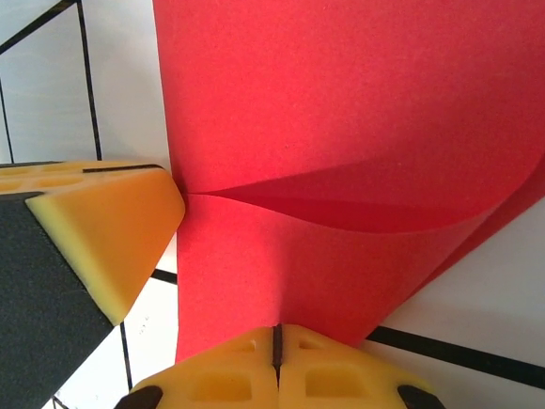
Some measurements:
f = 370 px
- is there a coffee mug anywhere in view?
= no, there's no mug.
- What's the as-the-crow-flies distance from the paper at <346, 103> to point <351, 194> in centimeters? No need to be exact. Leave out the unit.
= 2
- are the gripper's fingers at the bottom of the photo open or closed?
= the gripper looks closed, with its two fingers touching.
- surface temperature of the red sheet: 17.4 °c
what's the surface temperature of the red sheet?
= the red sheet's surface temperature is 17.4 °c.
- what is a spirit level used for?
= it's used to check whether a surface is perfectly horizontal or vertical.
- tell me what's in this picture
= a folded red sheet lies on a white surface with black lines, with orange-yellow gripper fingers at the bottom and an orange and black object on the left.
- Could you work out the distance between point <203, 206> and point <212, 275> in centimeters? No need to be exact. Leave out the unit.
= 2
